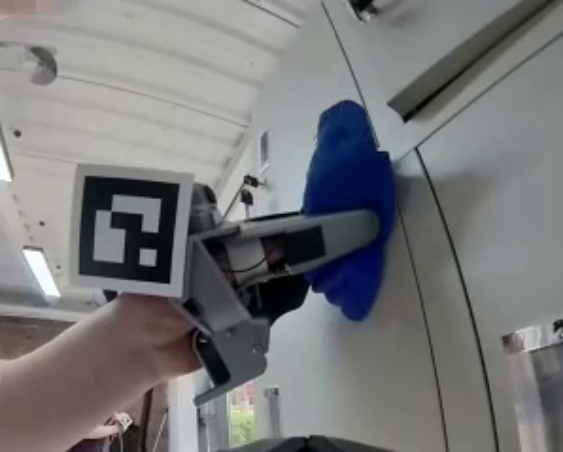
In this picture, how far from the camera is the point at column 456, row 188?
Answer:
Approximately 6 in.
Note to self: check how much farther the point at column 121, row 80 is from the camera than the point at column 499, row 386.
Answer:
Approximately 59 in.
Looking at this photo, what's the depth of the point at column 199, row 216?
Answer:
Approximately 6 in.
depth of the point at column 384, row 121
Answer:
Approximately 10 in.
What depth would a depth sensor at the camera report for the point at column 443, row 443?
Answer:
Approximately 5 in.
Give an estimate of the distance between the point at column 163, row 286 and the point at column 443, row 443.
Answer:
Approximately 7 in.
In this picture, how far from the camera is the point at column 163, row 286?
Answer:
Approximately 5 in.
